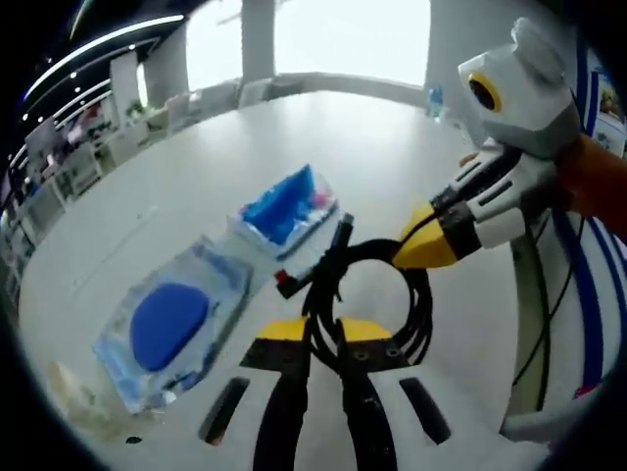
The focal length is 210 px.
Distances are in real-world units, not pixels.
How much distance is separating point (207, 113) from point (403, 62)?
2053 millimetres

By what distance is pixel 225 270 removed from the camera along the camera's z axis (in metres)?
0.20

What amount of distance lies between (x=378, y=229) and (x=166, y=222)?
330mm

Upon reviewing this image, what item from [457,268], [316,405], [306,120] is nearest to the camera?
[316,405]

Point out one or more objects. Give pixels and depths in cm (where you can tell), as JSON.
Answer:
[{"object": "coiled black cable", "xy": [377, 294]}, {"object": "white counter", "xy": [176, 196], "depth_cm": 32.0}]

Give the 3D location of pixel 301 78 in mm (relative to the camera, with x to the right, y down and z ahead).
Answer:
(-246, -1759, 1948)

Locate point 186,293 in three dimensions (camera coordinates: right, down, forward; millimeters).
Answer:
(-141, 66, 176)

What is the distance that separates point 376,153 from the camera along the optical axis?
462mm

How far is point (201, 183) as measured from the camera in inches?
13.92

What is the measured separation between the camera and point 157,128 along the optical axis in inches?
75.33

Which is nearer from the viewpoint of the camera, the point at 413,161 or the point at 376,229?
the point at 376,229

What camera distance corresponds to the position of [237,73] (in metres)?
2.24

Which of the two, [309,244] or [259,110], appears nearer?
[309,244]

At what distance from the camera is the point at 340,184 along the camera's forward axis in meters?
0.35

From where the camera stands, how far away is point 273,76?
2.05 meters

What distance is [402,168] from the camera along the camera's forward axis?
0.41 meters

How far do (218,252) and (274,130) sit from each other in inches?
19.90

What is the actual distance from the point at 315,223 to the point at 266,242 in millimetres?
73
